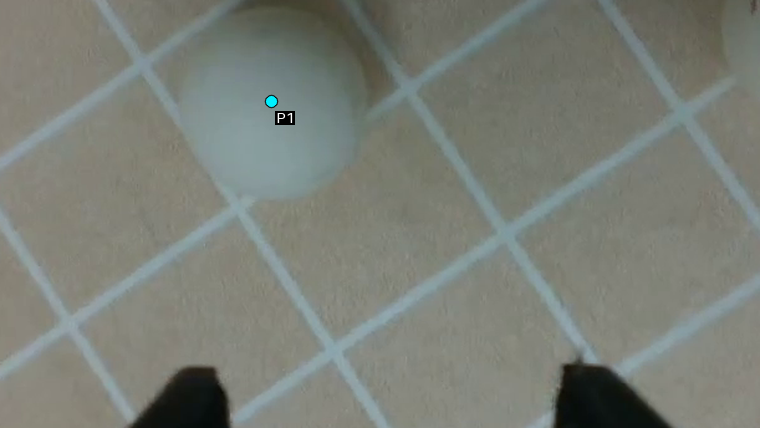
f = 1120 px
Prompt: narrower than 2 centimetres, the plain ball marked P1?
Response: no

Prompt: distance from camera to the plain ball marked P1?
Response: 22.0 centimetres

